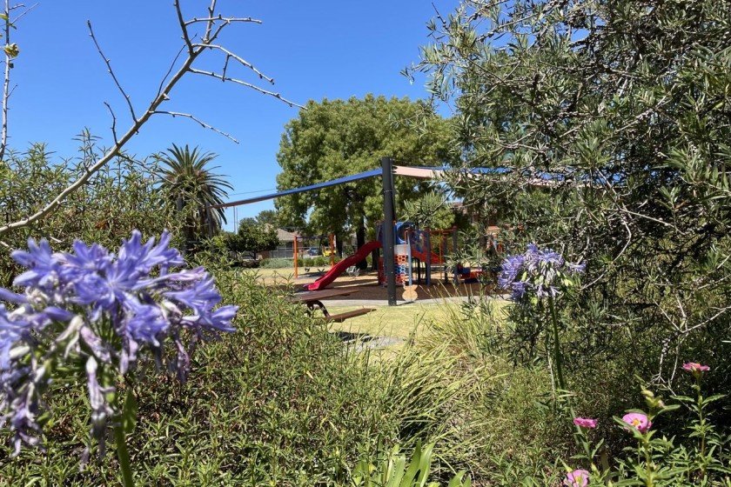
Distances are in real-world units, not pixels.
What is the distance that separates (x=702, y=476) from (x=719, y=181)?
114 centimetres

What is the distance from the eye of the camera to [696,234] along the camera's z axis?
8.15 ft

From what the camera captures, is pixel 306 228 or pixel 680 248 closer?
pixel 680 248

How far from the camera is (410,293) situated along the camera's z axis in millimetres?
13352

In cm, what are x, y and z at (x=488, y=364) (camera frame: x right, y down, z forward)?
(102, 100, 433)

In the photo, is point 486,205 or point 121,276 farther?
point 486,205

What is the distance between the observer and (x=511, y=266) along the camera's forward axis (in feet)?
7.99

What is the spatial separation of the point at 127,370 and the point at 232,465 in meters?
1.61

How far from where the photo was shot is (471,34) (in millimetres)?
2914

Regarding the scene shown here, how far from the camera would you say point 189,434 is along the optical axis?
84.3 inches

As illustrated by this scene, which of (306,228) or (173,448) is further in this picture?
(306,228)

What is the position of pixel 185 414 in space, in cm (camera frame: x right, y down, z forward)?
(-80, 76, 232)

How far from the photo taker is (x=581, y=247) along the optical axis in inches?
98.5

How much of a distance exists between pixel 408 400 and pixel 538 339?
0.91m

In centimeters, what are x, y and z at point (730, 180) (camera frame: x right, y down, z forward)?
(149, -26, 214)

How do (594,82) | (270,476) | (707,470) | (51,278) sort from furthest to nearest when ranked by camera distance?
(594,82), (707,470), (270,476), (51,278)

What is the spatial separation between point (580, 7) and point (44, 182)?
118 inches

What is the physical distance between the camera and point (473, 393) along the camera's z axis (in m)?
3.82

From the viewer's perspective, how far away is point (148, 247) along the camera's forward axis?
94 cm

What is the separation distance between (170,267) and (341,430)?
5.19ft

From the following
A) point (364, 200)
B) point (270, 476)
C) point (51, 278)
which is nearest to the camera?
point (51, 278)

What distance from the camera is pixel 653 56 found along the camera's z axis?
258 cm

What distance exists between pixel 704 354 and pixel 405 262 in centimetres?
1191
